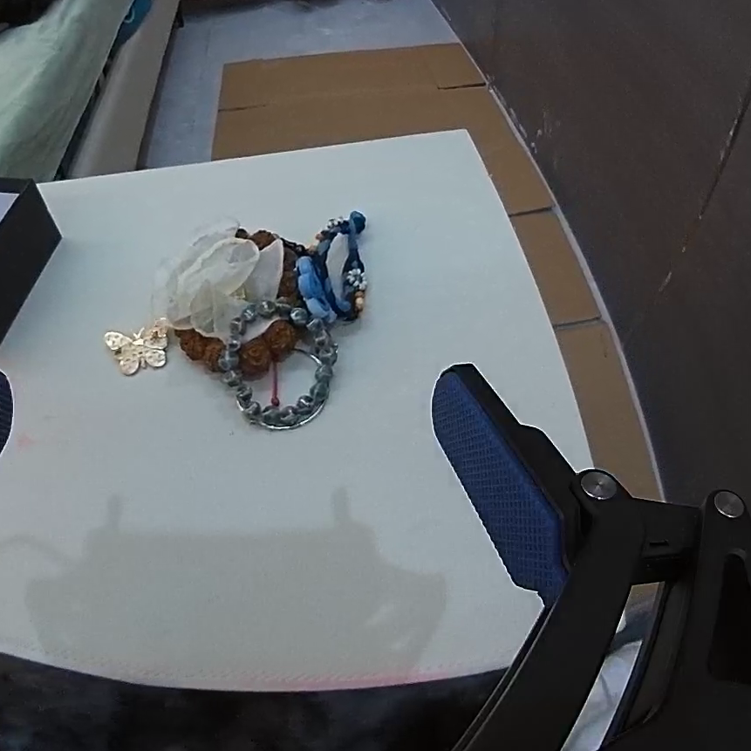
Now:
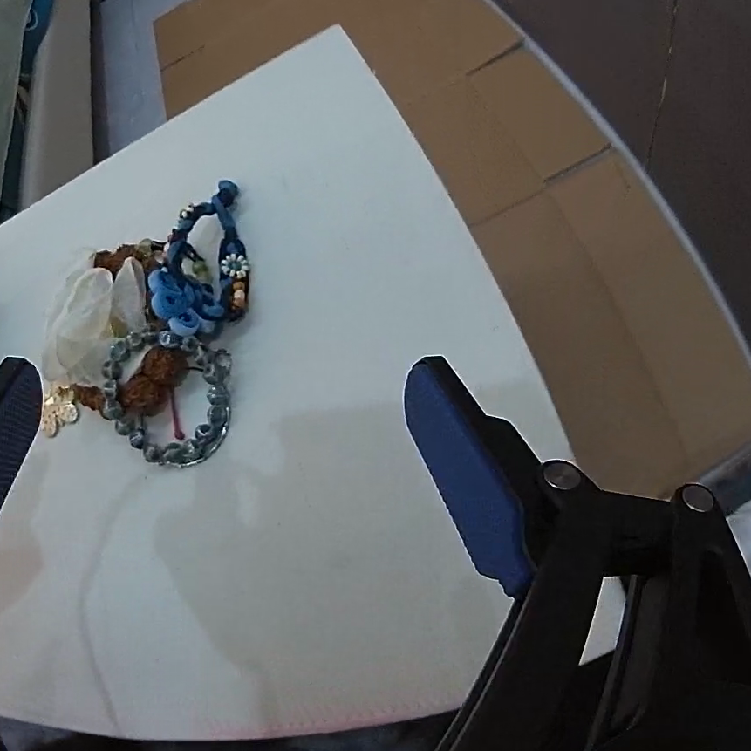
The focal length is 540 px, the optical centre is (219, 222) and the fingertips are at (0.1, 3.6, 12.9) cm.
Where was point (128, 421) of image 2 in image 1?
[238, 375]
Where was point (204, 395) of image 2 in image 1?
[310, 373]
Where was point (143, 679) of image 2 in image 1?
[195, 615]
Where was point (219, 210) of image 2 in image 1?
[351, 233]
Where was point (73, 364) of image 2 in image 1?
[201, 310]
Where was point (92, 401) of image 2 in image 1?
[201, 350]
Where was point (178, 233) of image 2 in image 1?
[327, 235]
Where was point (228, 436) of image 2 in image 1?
[321, 414]
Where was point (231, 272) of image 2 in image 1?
[355, 282]
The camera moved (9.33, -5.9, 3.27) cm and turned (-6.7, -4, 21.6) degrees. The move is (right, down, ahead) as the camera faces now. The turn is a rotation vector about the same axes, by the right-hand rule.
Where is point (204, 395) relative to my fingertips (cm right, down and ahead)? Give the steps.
Match in image 1: (310, 373)
Lens distortion: small
Without the rotation = (310, 373) rotated by (6.7, 4, -21.6) degrees = (384, 260)
Disparity in x = 384 - 204 = 180 px
Pixels from centre = 384 - 219 = 165 px
Depth = (focal length * move right - pixels from centre * move ahead) / disparity = (540 * 9.33 - 165 * 3.27) / 180 = (5038.2 - 539.55) / 180 = 4498.65 / 180 = 25.0 cm
Right of the camera: about -0.7 cm
Down from the camera: about 8.3 cm
Offset = (right, down, depth) - fingertips = (-0.7, 8.3, 25.0) - (0.1, 3.6, 12.9) = (-0.8, 4.7, 12.1) cm
Would the fingertips close on that exact spot? no
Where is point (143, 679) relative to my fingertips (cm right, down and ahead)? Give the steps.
Match in image 1: (195, 615)
Lens distortion: too large to triangulate
Depth: about 17.7 cm
Right of the camera: about -3.4 cm
Down from the camera: about 20.8 cm
Offset = (right, down, depth) - fingertips = (-3.4, 20.8, 17.7) - (0.1, 3.6, 12.9) = (-3.5, 17.2, 4.8) cm
Would the fingertips close on that exact spot? no
